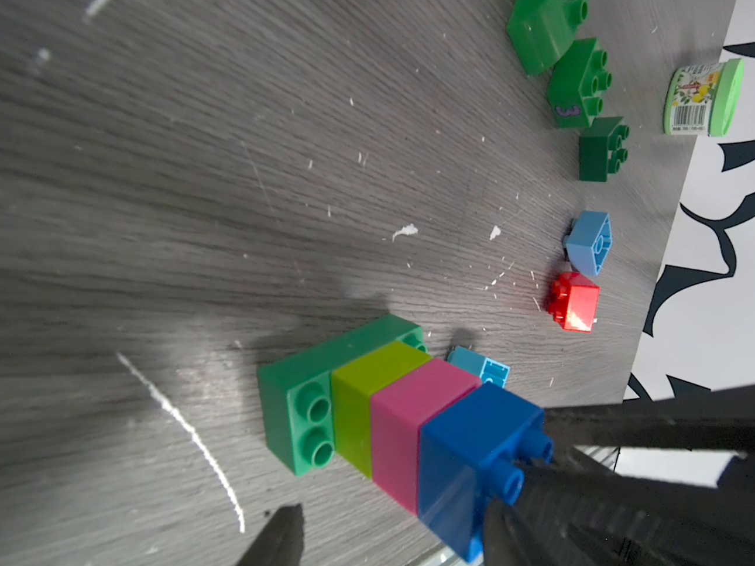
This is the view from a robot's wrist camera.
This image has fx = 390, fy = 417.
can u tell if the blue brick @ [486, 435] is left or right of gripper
Right

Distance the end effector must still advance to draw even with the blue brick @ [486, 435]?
1.3 centimeters

